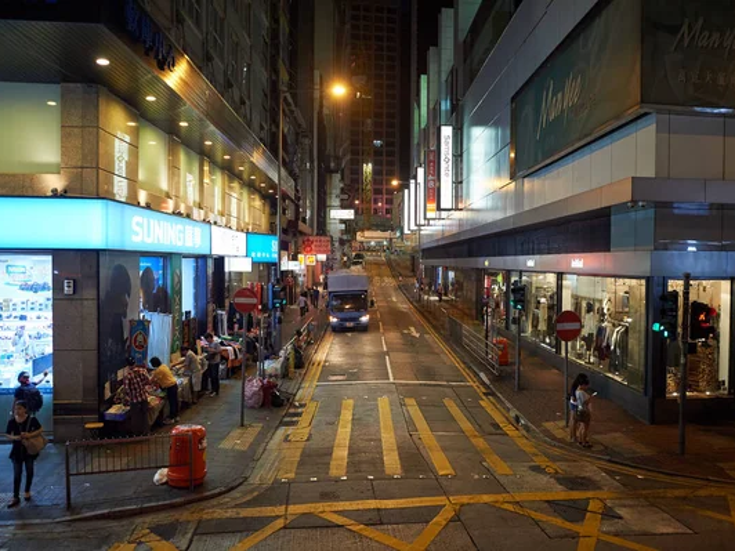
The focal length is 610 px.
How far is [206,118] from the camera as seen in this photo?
1718 centimetres

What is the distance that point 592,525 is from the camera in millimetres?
8417

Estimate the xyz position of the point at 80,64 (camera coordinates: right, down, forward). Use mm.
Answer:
(-5556, -4098, 11846)

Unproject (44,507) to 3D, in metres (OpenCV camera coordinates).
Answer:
(-4.78, 3.44, 9.06)

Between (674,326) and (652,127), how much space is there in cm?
470

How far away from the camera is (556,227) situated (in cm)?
2314

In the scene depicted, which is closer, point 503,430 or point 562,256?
point 503,430

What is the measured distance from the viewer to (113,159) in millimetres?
13668

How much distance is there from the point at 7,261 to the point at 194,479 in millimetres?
6765

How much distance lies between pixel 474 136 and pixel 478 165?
6.92 feet

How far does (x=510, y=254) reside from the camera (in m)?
30.4

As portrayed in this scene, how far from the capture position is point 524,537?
7961 millimetres

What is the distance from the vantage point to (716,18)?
13303 millimetres

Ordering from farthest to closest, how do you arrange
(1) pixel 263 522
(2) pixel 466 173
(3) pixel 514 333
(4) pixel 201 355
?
(2) pixel 466 173 → (3) pixel 514 333 → (4) pixel 201 355 → (1) pixel 263 522

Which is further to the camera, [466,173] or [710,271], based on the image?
[466,173]

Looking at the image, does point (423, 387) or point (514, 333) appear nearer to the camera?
point (423, 387)

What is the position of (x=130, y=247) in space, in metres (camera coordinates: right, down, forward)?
(-5.34, -0.62, 13.77)

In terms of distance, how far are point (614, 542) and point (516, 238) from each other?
22.6m

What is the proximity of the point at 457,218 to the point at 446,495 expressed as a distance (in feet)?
112

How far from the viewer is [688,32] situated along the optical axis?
13.2 metres

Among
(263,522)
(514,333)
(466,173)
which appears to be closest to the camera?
(263,522)

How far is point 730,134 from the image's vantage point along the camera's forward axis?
13.8 metres

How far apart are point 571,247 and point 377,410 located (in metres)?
9.84
